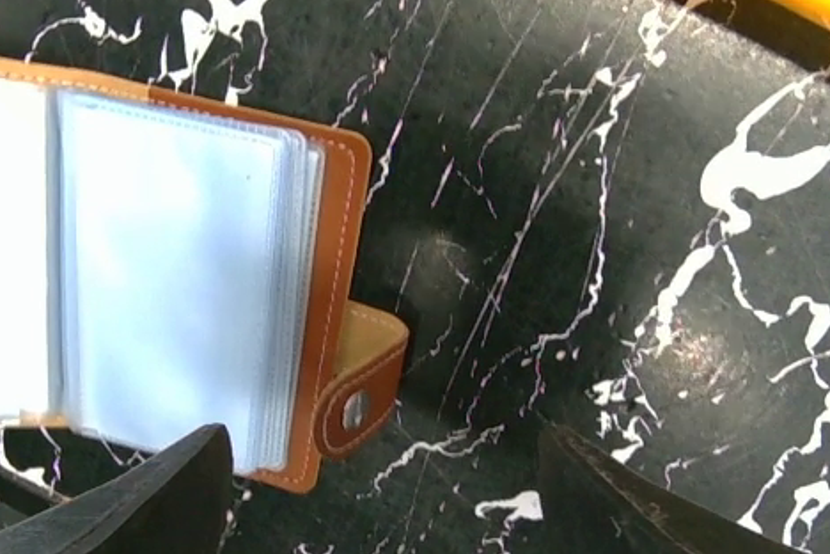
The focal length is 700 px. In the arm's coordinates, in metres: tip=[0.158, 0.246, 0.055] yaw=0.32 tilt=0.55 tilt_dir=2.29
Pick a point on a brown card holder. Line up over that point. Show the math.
Brown card holder: at (355, 345)
Where the gripper would land: (420, 372)
Error right in the image ≈ -0.016 m
Error up in the image ≈ 0.008 m
Image right, in the arm's axes = (cos(yaw), sin(yaw)) = (cos(0.32), sin(0.32)) = (0.949, 0.315)
Image up, in the arm's axes = (-sin(yaw), cos(yaw)) = (-0.315, 0.949)
Move = error right × image right + error up × image up = -0.016 × (0.949, 0.315) + 0.008 × (-0.315, 0.949) = (-0.018, 0.003) m
New position = tip + move = (0.158, 0.246) + (-0.018, 0.003) = (0.140, 0.249) m
Distance to move = √((-0.018)² + 0.003²) = 0.018 m
Already lined up (within 0.02 m)? 0.018 < 0.02, so yes
